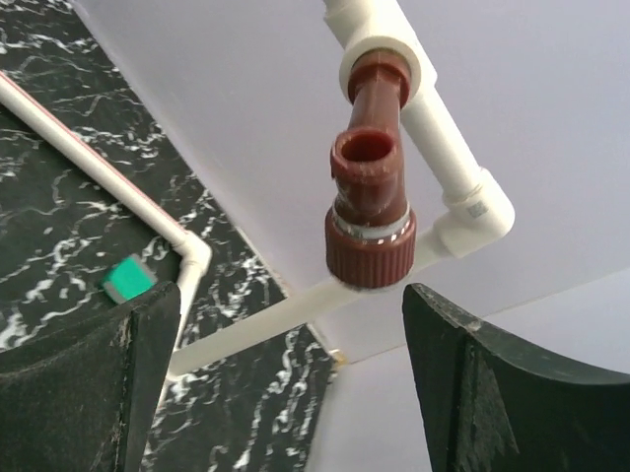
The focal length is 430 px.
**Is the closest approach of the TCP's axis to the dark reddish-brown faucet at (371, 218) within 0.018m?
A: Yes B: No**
B

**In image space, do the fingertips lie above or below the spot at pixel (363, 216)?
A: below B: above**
A

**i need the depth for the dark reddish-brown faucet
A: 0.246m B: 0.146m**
B

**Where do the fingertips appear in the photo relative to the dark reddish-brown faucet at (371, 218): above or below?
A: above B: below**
B

